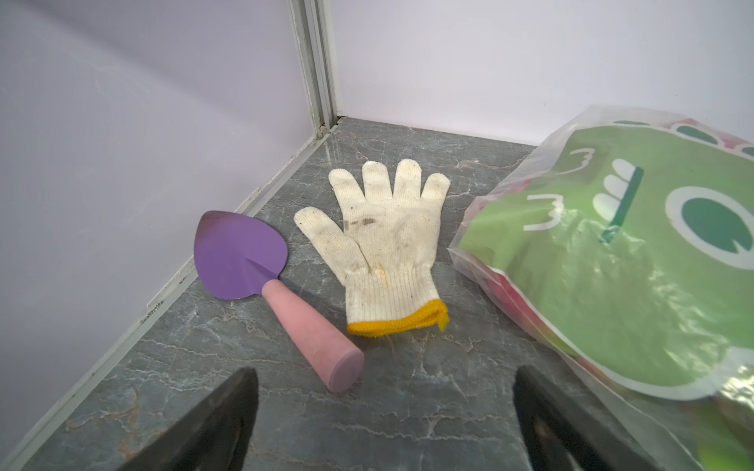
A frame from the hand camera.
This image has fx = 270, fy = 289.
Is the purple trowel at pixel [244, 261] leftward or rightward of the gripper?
Confirmed: left.
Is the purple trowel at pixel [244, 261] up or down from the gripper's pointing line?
Move the gripper down.
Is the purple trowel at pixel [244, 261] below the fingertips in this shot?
No.
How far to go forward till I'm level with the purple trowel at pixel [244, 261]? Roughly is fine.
The purple trowel at pixel [244, 261]: 14 centimeters.
